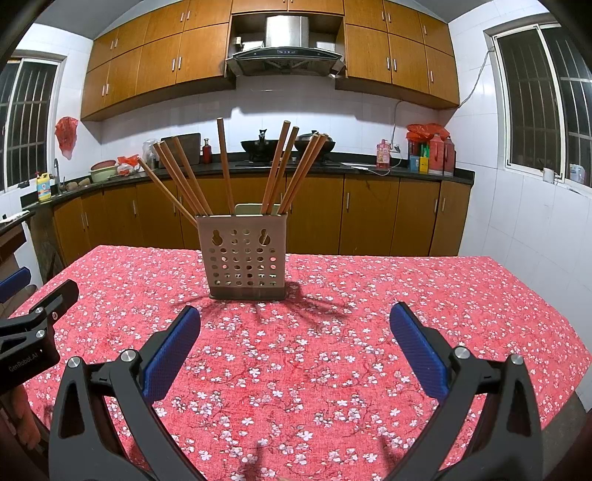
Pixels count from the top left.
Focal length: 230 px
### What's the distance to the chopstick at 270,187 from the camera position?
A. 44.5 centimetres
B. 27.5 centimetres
B

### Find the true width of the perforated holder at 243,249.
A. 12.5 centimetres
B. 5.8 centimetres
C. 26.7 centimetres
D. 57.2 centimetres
A

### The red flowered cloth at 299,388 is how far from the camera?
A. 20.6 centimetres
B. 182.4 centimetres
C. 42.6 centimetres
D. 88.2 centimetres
A

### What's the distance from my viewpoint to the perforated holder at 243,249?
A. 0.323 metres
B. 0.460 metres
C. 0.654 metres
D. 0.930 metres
A

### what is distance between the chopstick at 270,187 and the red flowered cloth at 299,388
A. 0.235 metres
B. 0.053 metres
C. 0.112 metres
A

